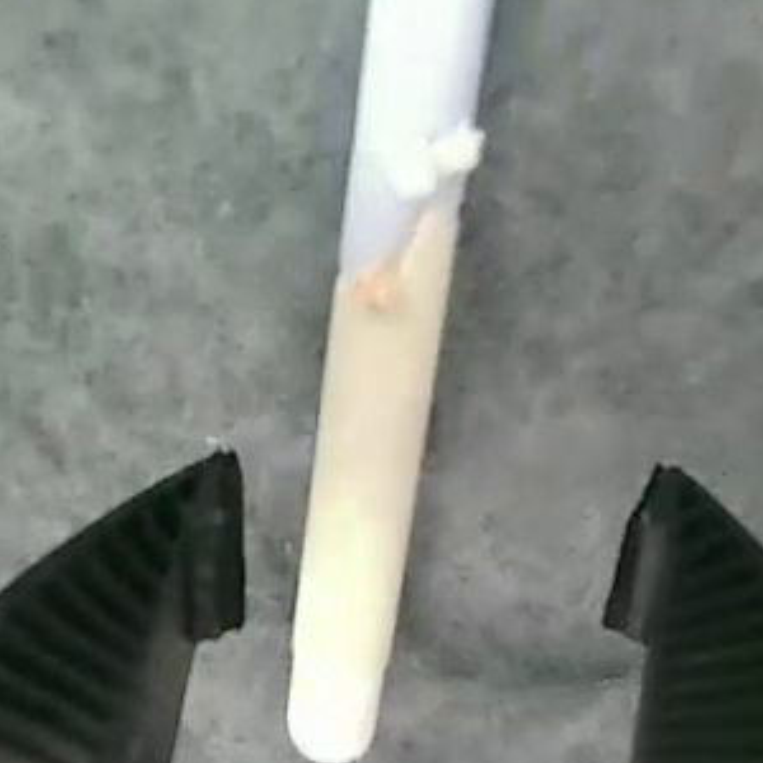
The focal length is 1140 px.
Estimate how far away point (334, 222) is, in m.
0.129
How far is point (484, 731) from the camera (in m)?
0.151
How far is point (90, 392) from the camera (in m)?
0.135
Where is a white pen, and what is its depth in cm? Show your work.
Pixel: (405, 212)
Opposite edges: (344, 223), (455, 237)
Apparent span = √((455 - 344)² + (237 - 223)²) = 112 px
Actual span ≈ 1.2 cm
Distance = focal length × actual span / apparent span = 1140 × 1.2 / 112 = 12.2 cm
